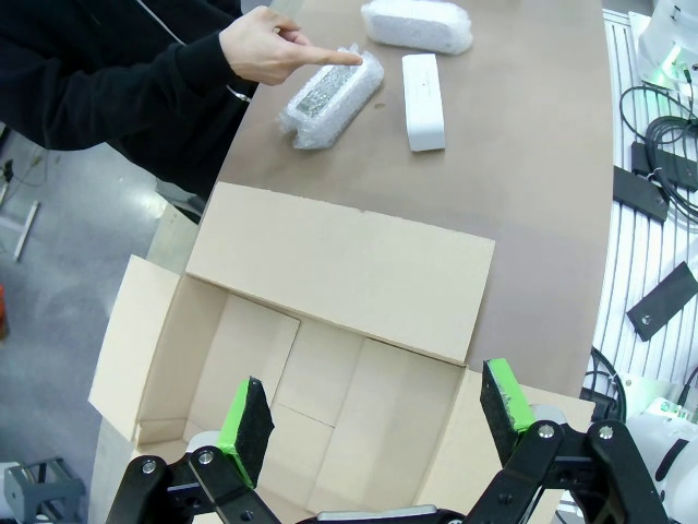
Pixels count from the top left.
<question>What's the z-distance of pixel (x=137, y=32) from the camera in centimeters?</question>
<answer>That's 48.3 centimeters.</answer>
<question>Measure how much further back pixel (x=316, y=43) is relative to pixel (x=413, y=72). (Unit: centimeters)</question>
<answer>The gap is 15.9 centimeters.</answer>
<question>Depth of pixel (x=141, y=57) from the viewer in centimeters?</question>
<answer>It's about 51.0 centimeters away.</answer>
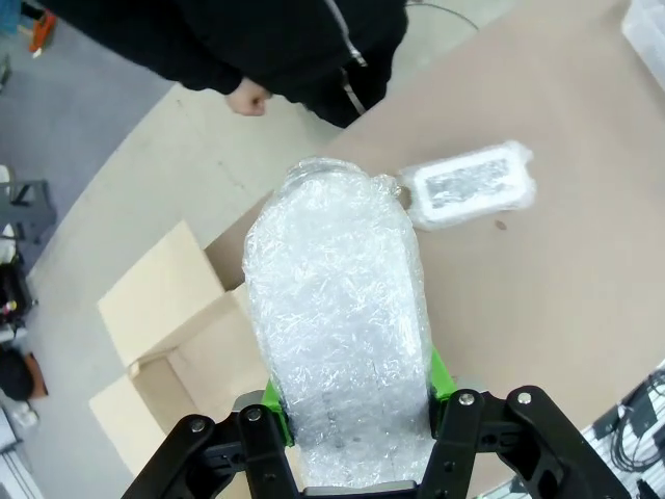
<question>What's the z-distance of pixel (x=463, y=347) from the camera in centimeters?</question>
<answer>That's 50.2 centimeters.</answer>
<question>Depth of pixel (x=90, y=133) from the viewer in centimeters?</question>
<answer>It's about 176.2 centimeters away.</answer>
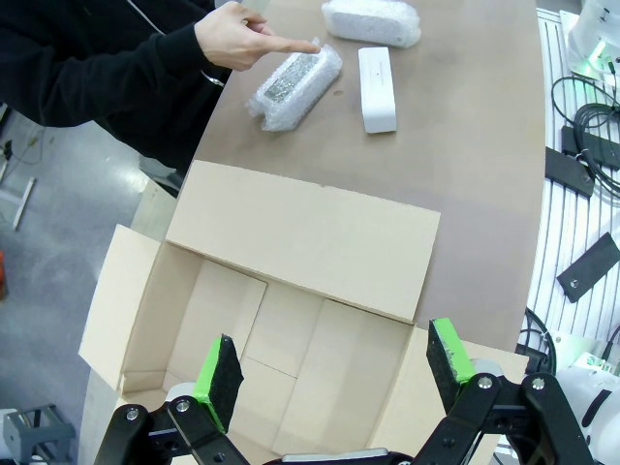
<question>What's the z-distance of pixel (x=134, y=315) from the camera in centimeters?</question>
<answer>That's 44.8 centimeters.</answer>
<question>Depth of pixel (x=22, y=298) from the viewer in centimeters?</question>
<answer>It's about 202.1 centimeters away.</answer>
